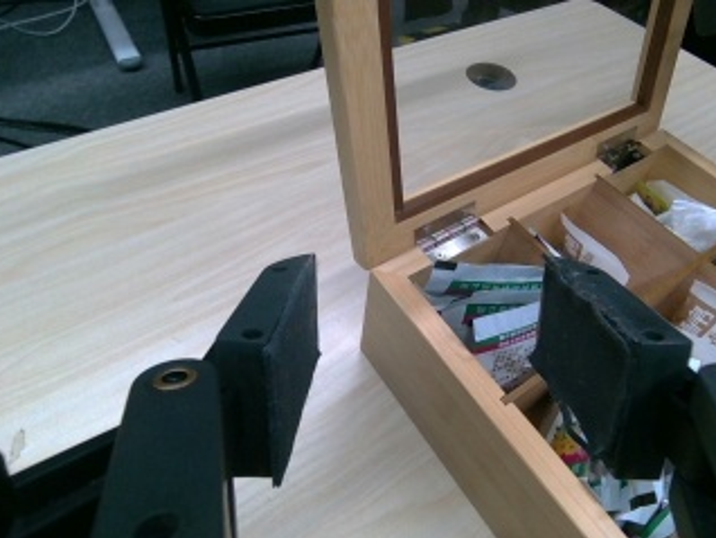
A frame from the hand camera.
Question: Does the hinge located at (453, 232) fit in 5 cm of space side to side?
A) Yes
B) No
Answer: A

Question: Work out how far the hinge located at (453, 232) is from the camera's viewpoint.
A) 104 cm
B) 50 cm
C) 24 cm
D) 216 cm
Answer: C

